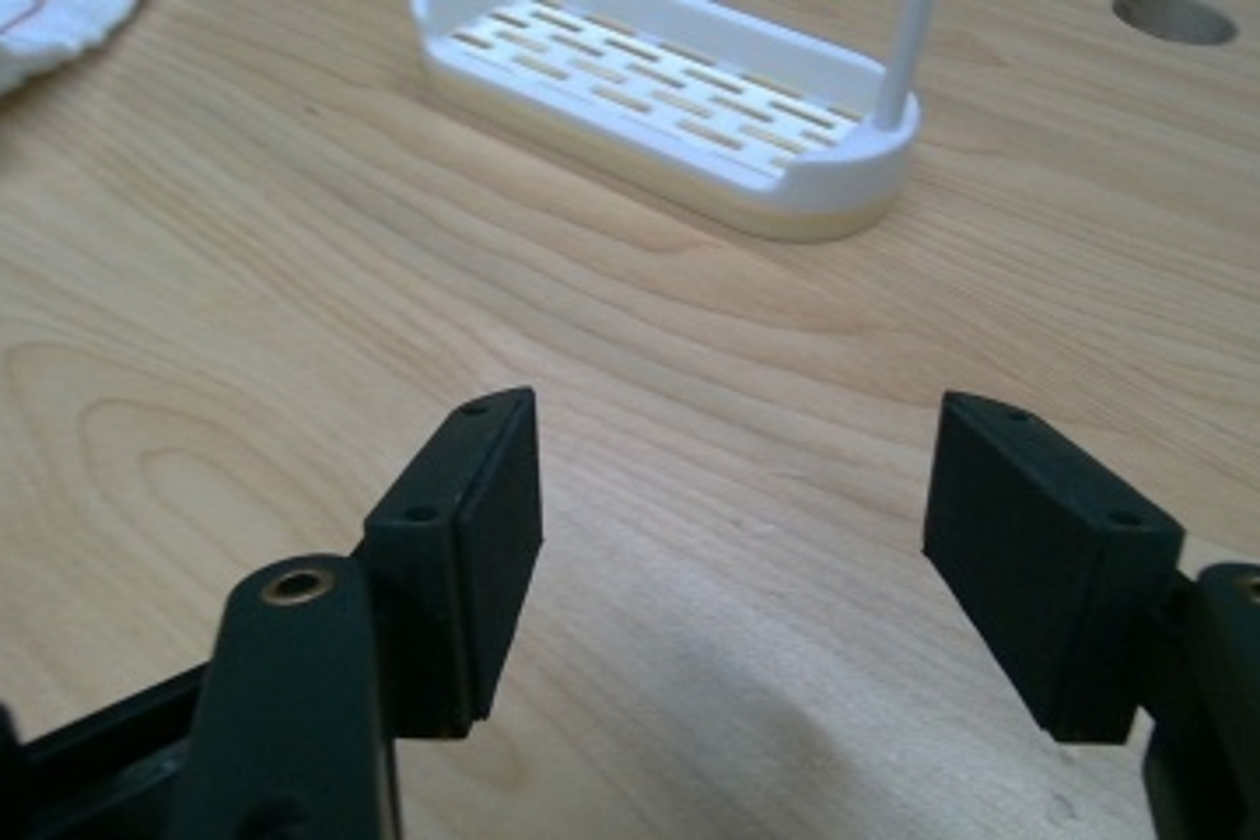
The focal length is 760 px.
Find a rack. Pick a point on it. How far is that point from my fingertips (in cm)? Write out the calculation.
Where the fingertips would meet: at (734, 463), depth: about 11.2 cm
Rack: at (687, 106), depth: about 22.7 cm
Forward = object depth - fingertip depth = 22.7 - 11.2 = 11.5 cm
Right of the fingertips: about -0.5 cm
Down from the fingertips: about -10.0 cm
Distance = sqrt(forward^2 + right^2 + down^2) = sqrt(11.5^2 + (-0.5)^2 + (-10.0)^2) = 15.2 cm
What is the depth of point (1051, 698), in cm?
7.6
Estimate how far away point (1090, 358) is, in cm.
18.4
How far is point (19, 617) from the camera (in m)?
0.133
